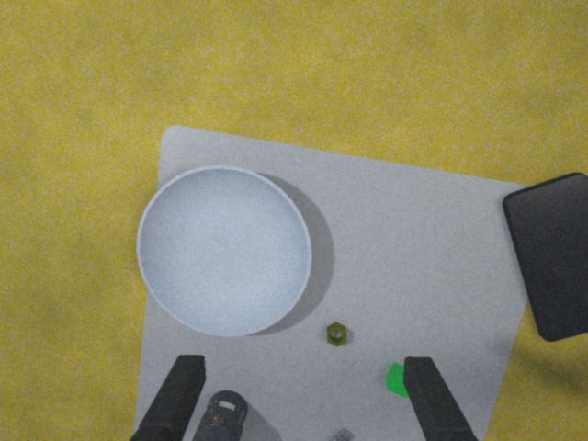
The depth of the nut at (x=340, y=339) is 37.9 cm.
The vector from the nut at (x=340, y=339) to the phone at (x=553, y=252) has a length of 20.9 cm.
The estimated depth of the block at (x=396, y=379) from the camera is 36.7 cm.
The phone at (x=553, y=252) sits 34.5 cm from the camera.
Looking through the camera, the bowl at (x=223, y=251) is about 37.2 cm away.
The surface at (x=47, y=69) and the bowl at (x=223, y=251) sit about 23.2 cm from each other.
Relative to the surface at (x=587, y=140), the surface at (x=149, y=392) is further back by 8.0 cm.
